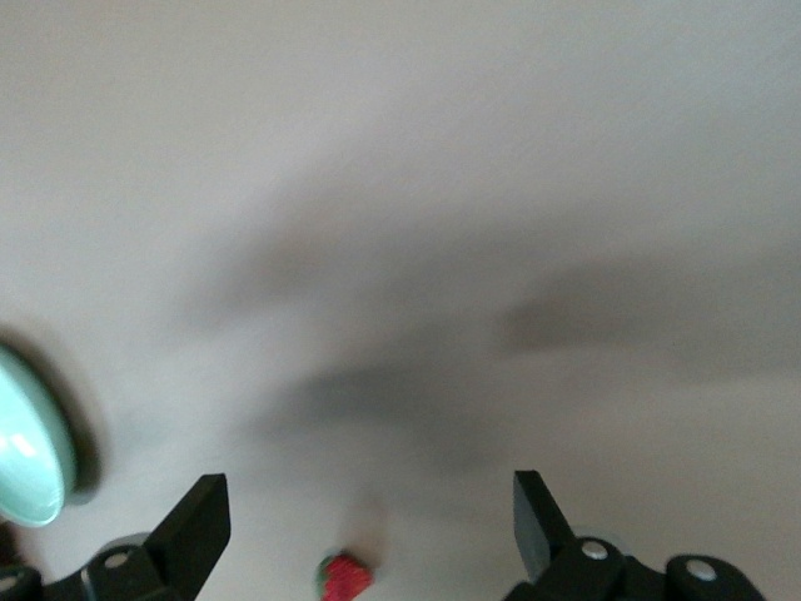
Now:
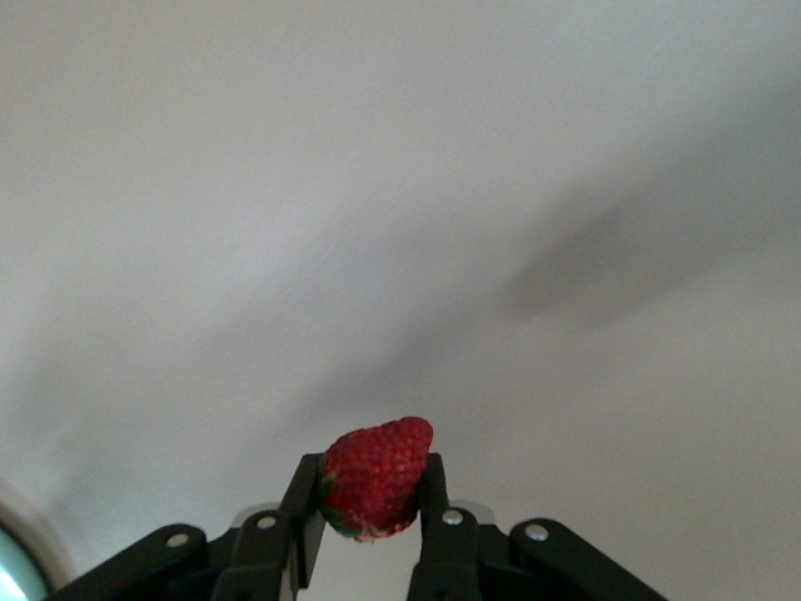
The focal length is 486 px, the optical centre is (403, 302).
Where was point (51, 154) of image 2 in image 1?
out of view
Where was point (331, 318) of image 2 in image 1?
[545, 219]
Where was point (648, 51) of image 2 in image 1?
out of view
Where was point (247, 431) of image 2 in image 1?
[374, 339]
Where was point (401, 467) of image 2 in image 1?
moved
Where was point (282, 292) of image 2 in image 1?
[489, 173]
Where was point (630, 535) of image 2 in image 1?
out of view
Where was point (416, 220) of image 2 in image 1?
[721, 109]
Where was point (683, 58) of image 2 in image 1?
out of view
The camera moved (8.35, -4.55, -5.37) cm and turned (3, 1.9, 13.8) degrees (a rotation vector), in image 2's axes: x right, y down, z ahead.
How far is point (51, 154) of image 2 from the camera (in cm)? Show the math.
Same point in image 1: out of view, so can't triangulate
Depth ≈ 28.4 cm
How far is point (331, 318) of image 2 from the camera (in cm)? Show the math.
Same point in image 1: (545, 219)
Lens distortion: small
Corrected for the turn = (545, 219) rotated by (-3, -1.9, -13.8) degrees = (506, 216)
Parallax in x = 506 - 331 = 175 px
Pixels from centre = 506 - 403 = 103 px
Depth = (focal length × move right - pixels from centre × move ahead) / parallax = (486 × 8.35 - 103 × (-5.37)) / 175 = (4058.1 - (-553.11)) / 175 = 4611.21 / 175 = 26.3 cm
